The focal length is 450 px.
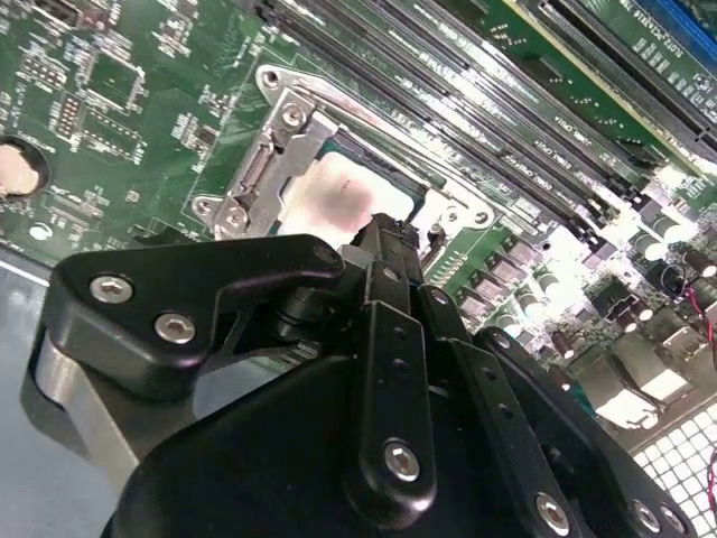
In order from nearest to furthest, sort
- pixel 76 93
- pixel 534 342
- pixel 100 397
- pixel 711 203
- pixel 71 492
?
pixel 100 397 → pixel 76 93 → pixel 711 203 → pixel 534 342 → pixel 71 492

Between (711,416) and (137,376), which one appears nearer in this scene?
(137,376)

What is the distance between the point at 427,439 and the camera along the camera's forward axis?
6.8 cm

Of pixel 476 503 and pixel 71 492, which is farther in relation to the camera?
pixel 71 492

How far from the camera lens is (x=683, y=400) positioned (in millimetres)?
188

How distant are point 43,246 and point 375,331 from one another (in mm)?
167

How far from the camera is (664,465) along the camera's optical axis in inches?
7.25

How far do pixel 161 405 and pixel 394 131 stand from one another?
121mm

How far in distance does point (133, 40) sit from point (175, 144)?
35 millimetres

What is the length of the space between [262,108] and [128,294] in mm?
104

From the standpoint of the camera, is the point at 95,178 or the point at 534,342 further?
the point at 534,342

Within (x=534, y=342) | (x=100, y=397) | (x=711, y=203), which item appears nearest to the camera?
(x=100, y=397)

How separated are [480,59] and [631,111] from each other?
0.160 feet

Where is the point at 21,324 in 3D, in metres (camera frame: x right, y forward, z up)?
(-0.127, 0.167, -0.022)

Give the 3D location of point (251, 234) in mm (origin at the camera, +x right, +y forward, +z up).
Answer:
(-41, 173, 13)

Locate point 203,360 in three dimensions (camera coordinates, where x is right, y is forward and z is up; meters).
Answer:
(-0.024, 0.068, -0.014)

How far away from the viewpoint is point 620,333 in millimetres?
207

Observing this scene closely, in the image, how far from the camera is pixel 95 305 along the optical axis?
0.214 feet

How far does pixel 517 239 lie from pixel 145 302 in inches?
5.78

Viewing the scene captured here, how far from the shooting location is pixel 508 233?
180 millimetres

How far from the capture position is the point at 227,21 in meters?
0.141

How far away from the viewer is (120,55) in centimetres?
14.6

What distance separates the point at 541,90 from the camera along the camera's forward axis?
149mm
